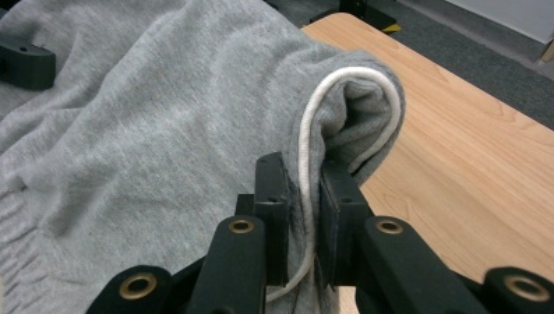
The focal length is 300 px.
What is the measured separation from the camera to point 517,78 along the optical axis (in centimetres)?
117.8

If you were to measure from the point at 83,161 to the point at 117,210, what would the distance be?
0.032 meters

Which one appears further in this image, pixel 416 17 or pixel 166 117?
pixel 416 17

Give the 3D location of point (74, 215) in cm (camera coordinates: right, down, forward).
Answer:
(-10.2, 2.9, 14.9)

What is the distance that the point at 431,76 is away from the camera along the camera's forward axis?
378mm

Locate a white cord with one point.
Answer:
[304, 166]

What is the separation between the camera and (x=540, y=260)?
244 mm

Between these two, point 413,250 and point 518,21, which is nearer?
point 413,250

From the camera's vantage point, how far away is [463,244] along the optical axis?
256 mm

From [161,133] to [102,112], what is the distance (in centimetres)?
3.7

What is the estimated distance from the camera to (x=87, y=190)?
148 millimetres

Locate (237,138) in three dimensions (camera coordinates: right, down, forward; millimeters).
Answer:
(-17, -8, 129)

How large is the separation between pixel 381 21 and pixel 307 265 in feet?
5.335

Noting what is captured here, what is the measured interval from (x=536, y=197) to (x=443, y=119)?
11.1 centimetres

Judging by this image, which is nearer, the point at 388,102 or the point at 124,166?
the point at 388,102

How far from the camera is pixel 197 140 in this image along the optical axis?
14.0 cm

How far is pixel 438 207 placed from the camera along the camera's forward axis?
0.277m

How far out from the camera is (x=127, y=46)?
0.169m
